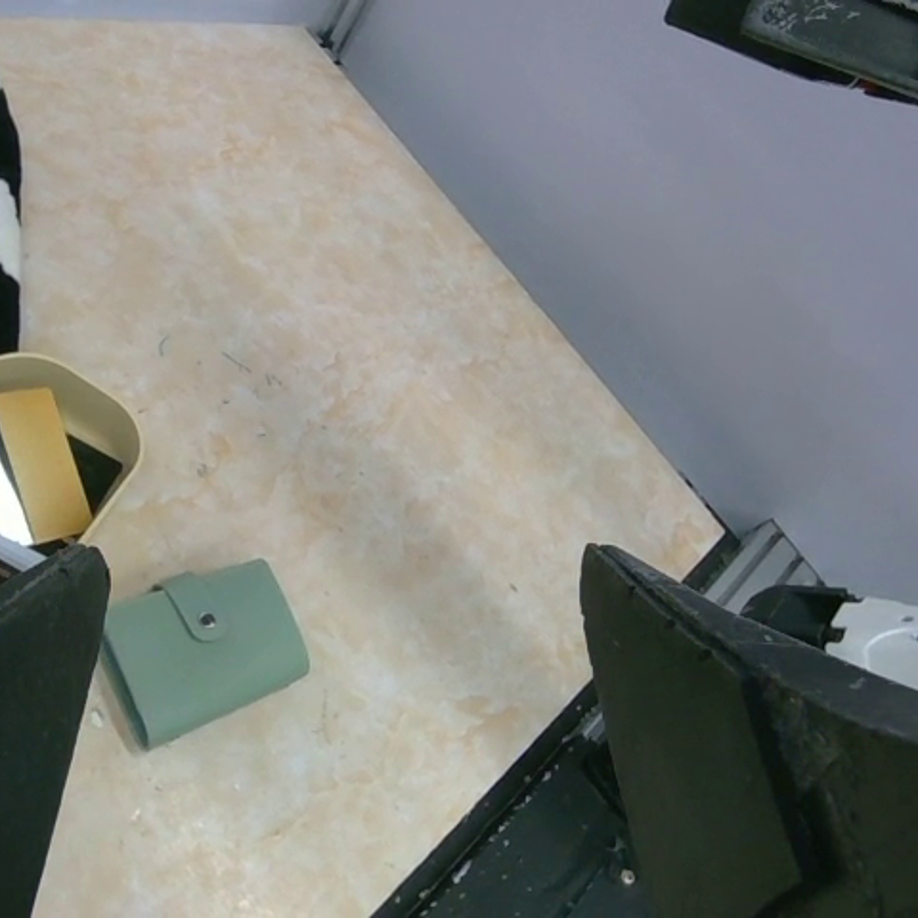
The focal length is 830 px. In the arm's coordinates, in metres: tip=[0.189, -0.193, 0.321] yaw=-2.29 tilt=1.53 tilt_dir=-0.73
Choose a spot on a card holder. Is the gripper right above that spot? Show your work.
Card holder: pixel (205, 651)
Spot straight below the gripper: (40, 882)
Gap right in the image ≈ 0.059 m
Gap up in the image ≈ 0.117 m
Image right, in the arm's axes = (cos(yaw), sin(yaw)) = (cos(-2.29), sin(-2.29)) = (-0.659, -0.752)
Image up, in the arm's axes = (-sin(yaw), cos(yaw)) = (0.752, -0.659)
Move = gap right · image right + gap up · image up = 0.059 · (-0.659, -0.752) + 0.117 · (0.752, -0.659) = (0.049, -0.121) m
New position = tip + move = (0.189, -0.193) + (0.049, -0.121) = (0.238, -0.314) m
Distance to move = √(0.049² + (-0.121)²) = 0.131 m
Lined up (within 0.02 m)? 0.131 ≥ 0.02, so no
